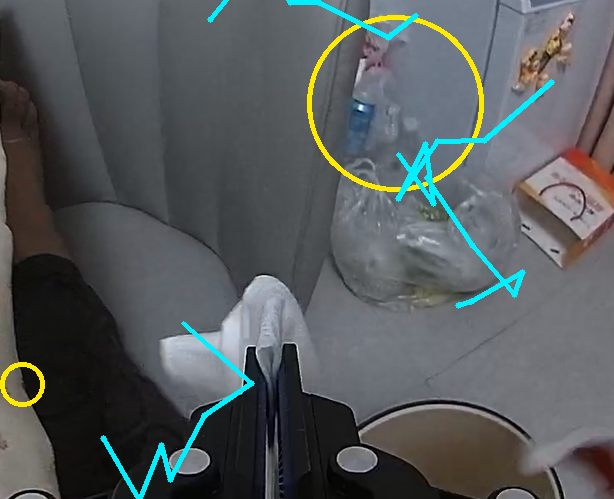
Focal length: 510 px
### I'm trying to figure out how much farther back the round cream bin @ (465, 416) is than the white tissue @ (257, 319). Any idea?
The round cream bin @ (465, 416) is farther from the camera than the white tissue @ (257, 319) by 31.2 cm.

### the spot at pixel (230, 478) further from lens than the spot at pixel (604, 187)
no

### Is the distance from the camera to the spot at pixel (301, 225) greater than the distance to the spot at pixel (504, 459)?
no

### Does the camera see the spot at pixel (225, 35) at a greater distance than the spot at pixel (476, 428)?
no

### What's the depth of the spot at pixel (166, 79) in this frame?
The image puts the spot at pixel (166, 79) at a depth of 45.7 cm.

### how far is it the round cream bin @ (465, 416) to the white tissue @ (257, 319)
The direct distance between the round cream bin @ (465, 416) and the white tissue @ (257, 319) works out to 37.9 cm.

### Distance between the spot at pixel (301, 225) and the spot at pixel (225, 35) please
From the spot at pixel (301, 225) to the spot at pixel (225, 35) it is 16.6 cm.

